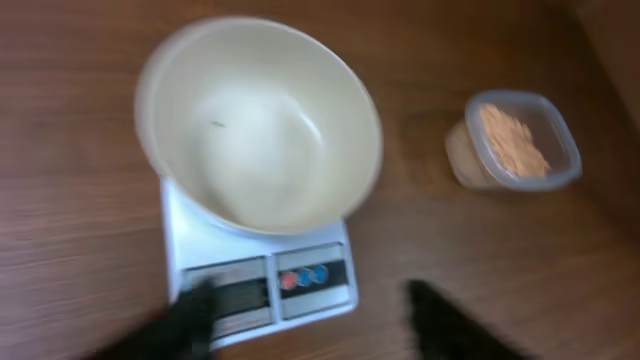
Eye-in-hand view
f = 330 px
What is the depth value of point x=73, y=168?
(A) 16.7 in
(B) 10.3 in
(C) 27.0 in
(B) 10.3 in

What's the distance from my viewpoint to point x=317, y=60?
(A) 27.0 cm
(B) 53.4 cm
(A) 27.0 cm

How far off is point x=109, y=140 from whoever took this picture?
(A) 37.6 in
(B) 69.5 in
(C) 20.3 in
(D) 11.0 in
(D) 11.0 in

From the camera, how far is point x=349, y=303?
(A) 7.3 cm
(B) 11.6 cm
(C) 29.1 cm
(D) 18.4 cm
(C) 29.1 cm

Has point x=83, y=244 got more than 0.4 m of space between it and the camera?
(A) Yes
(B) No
(B) No

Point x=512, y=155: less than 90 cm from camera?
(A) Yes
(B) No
(A) Yes

